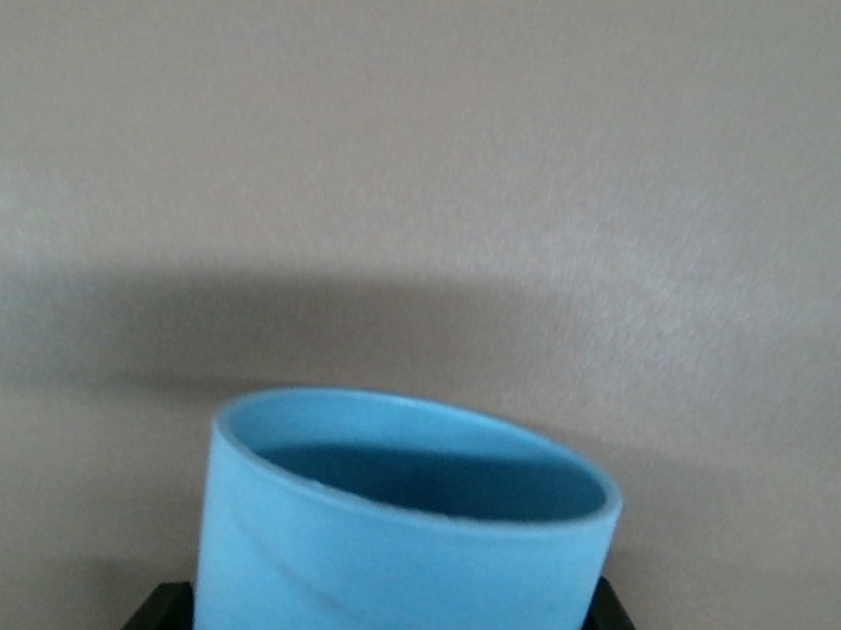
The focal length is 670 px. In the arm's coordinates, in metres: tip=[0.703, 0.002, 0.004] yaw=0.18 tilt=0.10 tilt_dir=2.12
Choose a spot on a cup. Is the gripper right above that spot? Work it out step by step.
Cup: pixel (400, 584)
Spot straight below the gripper: (385, 594)
Error right in the image: about 0.008 m
Error up in the image: about 0.027 m
Image right, in the arm's axes = (cos(yaw), sin(yaw)) = (cos(0.18), sin(0.18)) = (0.984, 0.179)
Image up, in the arm's axes = (-sin(yaw), cos(yaw)) = (-0.179, 0.984)
Move = error right * image right + error up * image up = 0.008 * (0.984, 0.179) + 0.027 * (-0.179, 0.984) = (0.003, 0.028) m
Goal = tip + move = (0.703, 0.002) + (0.003, 0.028) = (0.706, 0.030) m
Length of the move = sqrt(0.003^2 + 0.028^2) = 0.028 m
Lined up (within 0.02 m)? 0.028 >= 0.02, so no
